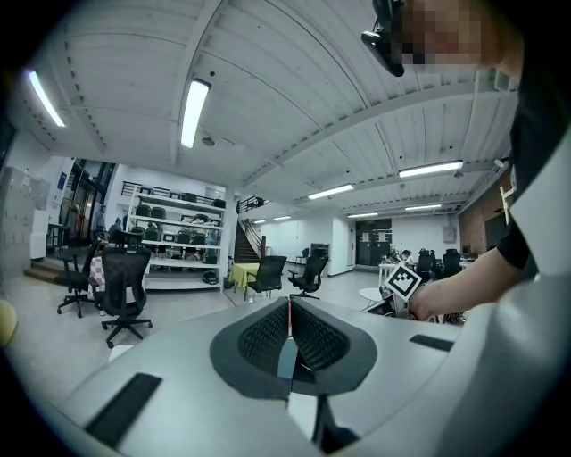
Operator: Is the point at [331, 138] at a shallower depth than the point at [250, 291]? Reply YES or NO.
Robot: YES
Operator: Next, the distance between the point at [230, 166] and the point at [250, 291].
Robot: 301 cm
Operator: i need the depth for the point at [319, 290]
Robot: 358 cm
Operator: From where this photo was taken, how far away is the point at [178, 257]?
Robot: 302 cm
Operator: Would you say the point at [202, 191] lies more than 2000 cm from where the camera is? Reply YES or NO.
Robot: NO
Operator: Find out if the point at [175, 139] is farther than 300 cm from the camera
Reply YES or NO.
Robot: NO
